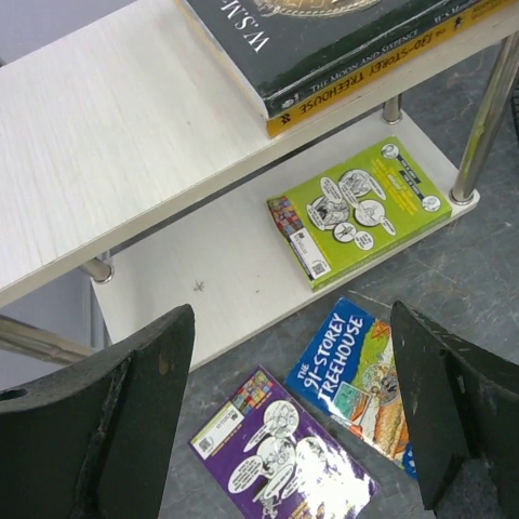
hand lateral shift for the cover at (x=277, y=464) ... 0.021 m left
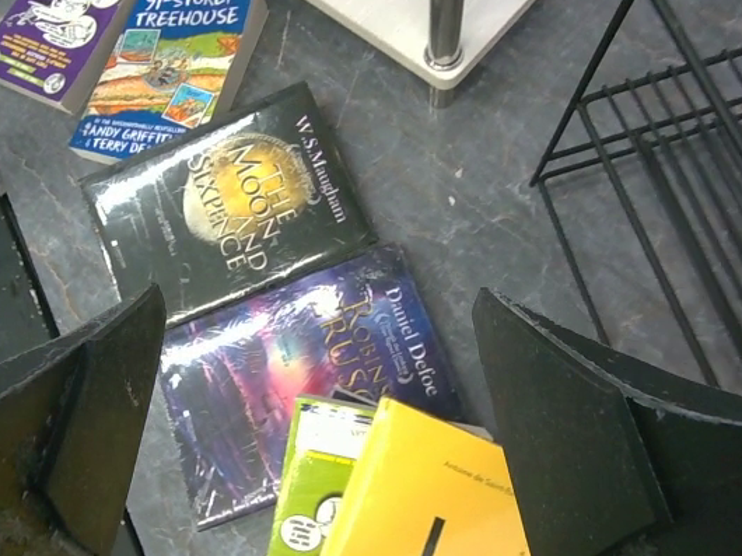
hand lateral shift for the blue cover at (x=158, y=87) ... 0.152 m left
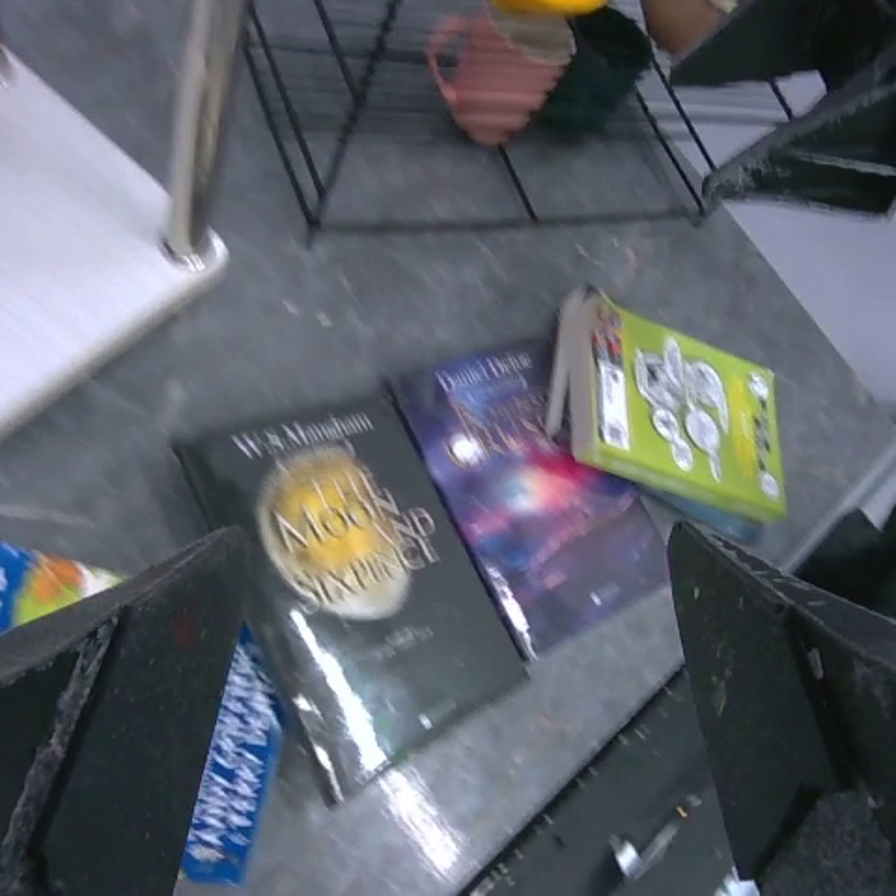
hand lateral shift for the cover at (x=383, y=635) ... 0.045 m left
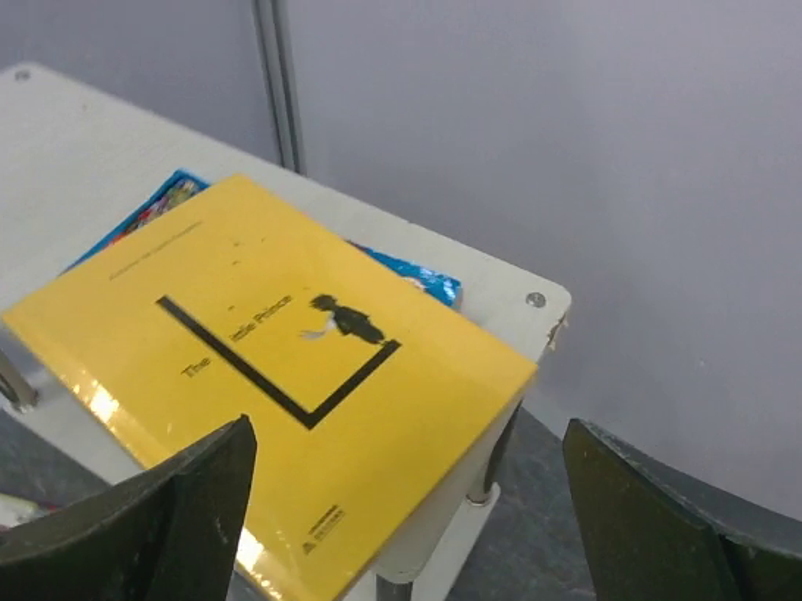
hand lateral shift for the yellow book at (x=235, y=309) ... 0.086 m left
